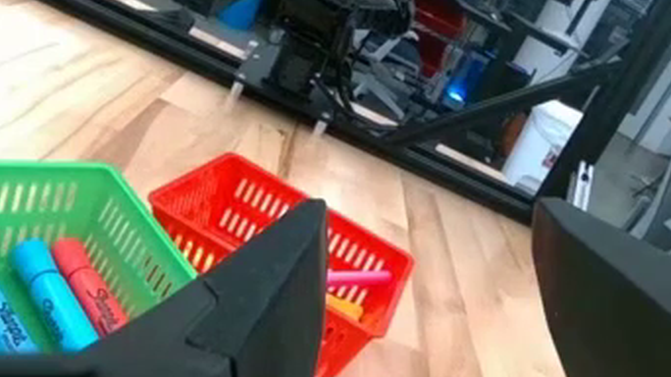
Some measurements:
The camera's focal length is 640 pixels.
Your fingertips get to the pink marker near 354,275 if you move the hand 0.03 m left, 0.19 m down and 0.27 m forward.
Lining up the fingers on the blue marker near 65,319 means moving them 0.16 m left and 0.13 m down.
Along where the gripper points, the separation between its tips and the blue marker near 65,319 is 0.15 m.
